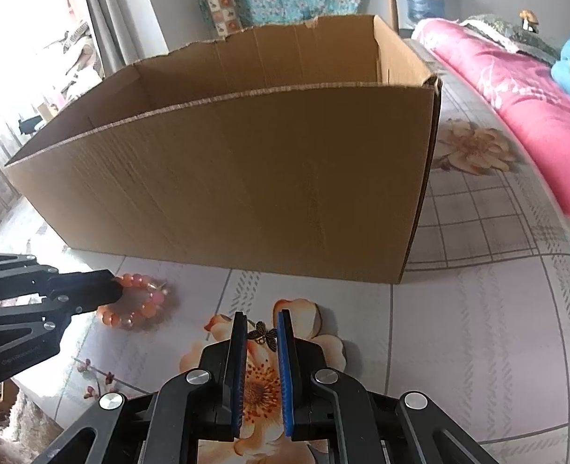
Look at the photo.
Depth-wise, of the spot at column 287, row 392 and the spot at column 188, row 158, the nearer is the spot at column 287, row 392.
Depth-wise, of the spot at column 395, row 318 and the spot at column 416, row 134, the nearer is the spot at column 416, row 134.
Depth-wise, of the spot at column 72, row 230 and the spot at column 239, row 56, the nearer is the spot at column 72, row 230.
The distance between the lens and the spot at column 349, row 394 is 67 mm.
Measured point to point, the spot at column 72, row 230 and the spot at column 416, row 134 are 252 mm apart.
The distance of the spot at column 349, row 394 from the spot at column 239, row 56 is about 315 mm.
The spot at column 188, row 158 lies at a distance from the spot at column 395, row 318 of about 126 mm.
